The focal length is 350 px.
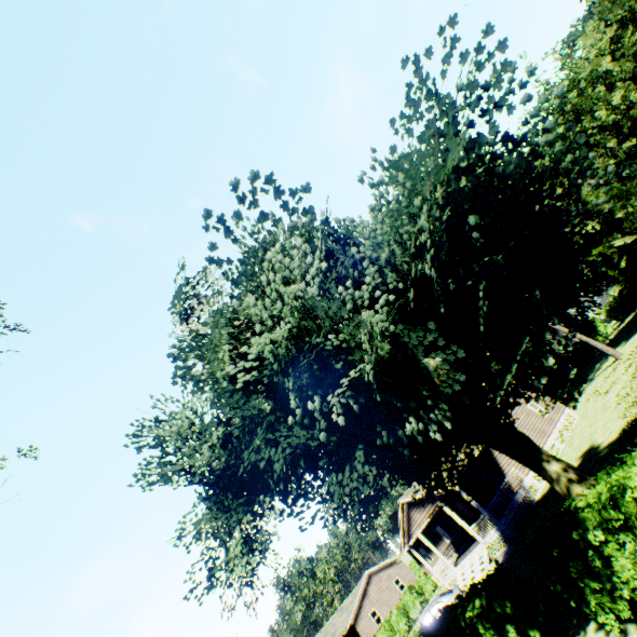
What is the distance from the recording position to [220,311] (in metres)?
8.65

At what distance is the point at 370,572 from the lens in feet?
148

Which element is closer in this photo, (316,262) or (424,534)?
(316,262)

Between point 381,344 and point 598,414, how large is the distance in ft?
84.0

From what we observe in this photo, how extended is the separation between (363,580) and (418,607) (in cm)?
1162

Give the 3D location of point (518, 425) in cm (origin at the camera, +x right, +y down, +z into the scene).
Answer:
(1633, 878, 2782)

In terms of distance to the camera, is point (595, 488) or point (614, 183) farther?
point (614, 183)

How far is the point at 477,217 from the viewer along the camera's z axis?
18.8 feet

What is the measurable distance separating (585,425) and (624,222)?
1722cm

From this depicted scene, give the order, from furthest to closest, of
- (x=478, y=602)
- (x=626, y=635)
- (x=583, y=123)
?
(x=583, y=123)
(x=478, y=602)
(x=626, y=635)

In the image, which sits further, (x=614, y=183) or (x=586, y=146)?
(x=586, y=146)

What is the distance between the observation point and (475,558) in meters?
22.5

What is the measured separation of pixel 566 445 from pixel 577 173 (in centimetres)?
2787

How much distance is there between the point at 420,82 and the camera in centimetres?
548

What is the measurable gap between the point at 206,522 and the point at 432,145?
1120 cm

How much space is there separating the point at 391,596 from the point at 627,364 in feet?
129

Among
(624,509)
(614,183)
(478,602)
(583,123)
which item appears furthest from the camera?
(583,123)

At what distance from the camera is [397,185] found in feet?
22.5

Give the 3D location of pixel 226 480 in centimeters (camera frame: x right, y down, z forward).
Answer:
(-267, 469, 988)

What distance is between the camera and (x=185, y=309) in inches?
397

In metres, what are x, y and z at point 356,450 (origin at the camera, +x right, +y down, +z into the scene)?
(0.74, 2.59, 6.69)

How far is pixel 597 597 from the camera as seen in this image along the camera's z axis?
7059 mm

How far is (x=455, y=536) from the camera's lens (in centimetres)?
2978
